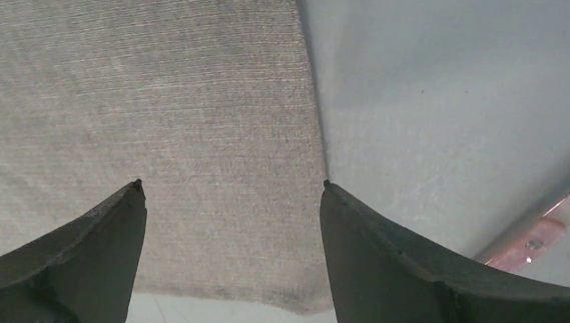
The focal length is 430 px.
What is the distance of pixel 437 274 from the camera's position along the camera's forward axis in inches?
3.08

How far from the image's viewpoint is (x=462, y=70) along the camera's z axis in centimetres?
15.2

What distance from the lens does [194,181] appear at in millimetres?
199

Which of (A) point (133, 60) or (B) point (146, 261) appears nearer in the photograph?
(A) point (133, 60)

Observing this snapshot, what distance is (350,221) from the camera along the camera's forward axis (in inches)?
4.54

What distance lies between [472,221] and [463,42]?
0.085 meters

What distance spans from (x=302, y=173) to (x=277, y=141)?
0.061 ft

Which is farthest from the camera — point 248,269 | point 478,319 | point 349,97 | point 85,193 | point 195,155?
point 248,269

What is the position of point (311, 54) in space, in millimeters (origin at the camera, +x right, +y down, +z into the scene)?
(9, -38, 153)

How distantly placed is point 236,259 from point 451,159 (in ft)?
0.394

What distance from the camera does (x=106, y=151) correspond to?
0.193 meters

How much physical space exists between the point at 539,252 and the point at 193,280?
17.3 centimetres

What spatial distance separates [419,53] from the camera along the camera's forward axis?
14.9 centimetres

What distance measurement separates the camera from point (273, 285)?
246 mm

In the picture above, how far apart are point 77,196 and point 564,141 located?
0.216 metres

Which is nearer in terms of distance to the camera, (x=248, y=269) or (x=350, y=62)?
(x=350, y=62)

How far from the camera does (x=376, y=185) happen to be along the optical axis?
189mm

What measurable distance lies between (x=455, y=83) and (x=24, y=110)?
0.178m

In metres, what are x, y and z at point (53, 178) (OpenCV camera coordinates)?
(-0.118, 0.009, 0.209)

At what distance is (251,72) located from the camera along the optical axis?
160 mm

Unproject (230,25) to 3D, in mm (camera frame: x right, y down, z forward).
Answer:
(-19, -47, 148)

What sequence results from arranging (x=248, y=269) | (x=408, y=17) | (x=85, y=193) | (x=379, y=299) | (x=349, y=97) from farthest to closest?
(x=248, y=269) > (x=85, y=193) > (x=349, y=97) > (x=408, y=17) > (x=379, y=299)

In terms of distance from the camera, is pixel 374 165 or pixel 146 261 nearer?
pixel 374 165
